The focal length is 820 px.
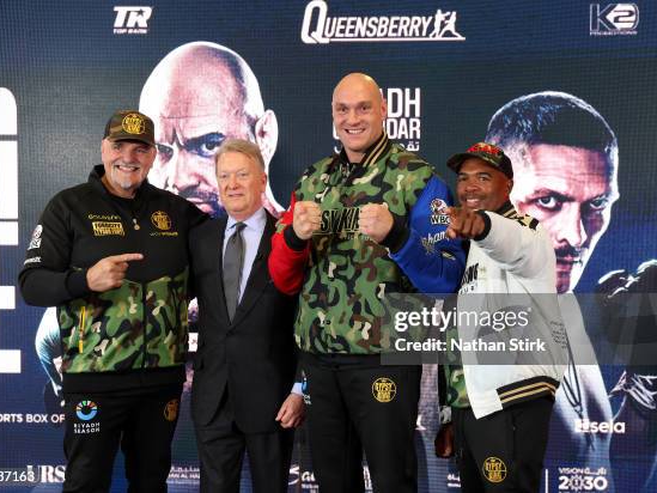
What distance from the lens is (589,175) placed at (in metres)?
3.48

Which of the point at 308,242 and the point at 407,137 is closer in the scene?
the point at 308,242

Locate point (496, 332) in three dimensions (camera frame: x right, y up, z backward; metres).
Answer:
(0.46, -0.23, -2.25)

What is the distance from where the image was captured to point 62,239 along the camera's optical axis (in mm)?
2601

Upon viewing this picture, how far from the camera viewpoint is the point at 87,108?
3608mm

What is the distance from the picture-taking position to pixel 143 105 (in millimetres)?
3586

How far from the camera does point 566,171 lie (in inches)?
137

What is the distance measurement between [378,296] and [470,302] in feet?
0.86

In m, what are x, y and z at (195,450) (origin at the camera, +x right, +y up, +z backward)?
(-0.59, -0.90, -3.62)

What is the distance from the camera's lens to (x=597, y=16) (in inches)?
137

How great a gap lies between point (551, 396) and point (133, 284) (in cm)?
131

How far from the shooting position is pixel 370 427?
7.77 feet

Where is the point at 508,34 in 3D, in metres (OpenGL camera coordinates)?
(0.76, 0.90, -3.50)

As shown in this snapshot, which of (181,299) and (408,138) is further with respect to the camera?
(408,138)

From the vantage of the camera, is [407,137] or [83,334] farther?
[407,137]

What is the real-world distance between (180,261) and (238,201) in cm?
29

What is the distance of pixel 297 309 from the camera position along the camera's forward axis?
257cm

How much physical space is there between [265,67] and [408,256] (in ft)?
5.38

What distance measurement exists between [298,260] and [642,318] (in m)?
1.76

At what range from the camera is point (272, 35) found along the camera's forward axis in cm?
355

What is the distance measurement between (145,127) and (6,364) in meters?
1.54
